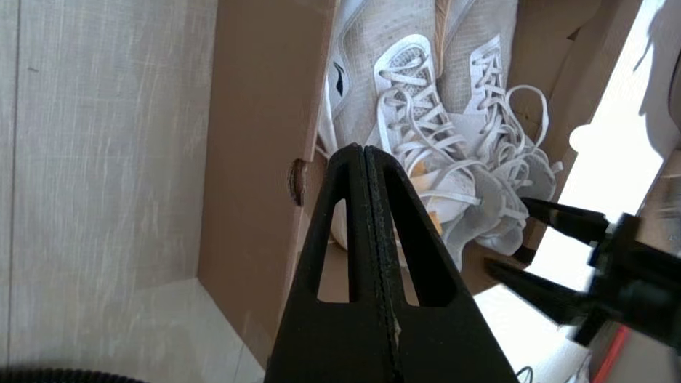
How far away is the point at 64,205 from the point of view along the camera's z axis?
11.54 inches

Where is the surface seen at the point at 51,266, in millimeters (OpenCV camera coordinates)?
(-192, 50, 305)

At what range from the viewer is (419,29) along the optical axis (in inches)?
12.99

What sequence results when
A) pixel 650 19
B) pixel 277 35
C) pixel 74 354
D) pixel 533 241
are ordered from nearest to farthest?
pixel 277 35
pixel 74 354
pixel 533 241
pixel 650 19

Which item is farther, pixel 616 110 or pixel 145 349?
pixel 616 110

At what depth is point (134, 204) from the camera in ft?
1.06

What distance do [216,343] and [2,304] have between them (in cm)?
18.7

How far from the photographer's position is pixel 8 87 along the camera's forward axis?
0.808 feet

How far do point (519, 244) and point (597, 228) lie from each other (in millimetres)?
69

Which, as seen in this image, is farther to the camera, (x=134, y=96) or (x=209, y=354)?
(x=209, y=354)

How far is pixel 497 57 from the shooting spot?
398mm

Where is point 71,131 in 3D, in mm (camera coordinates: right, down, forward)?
(-162, -36, 277)

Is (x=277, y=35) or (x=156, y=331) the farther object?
(x=156, y=331)

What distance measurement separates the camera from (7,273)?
290mm

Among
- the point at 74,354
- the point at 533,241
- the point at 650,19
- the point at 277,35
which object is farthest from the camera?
the point at 650,19

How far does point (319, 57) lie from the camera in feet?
0.72

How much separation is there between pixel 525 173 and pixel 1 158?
0.40 metres

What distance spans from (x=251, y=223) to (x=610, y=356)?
1515 millimetres

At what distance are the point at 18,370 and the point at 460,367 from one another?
1.198 feet

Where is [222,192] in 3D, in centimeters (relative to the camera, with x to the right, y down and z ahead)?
(-8.2, 0.1, 32.6)

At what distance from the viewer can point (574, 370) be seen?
1.41m

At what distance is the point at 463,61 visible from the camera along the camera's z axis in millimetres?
383

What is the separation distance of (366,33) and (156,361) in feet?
1.04
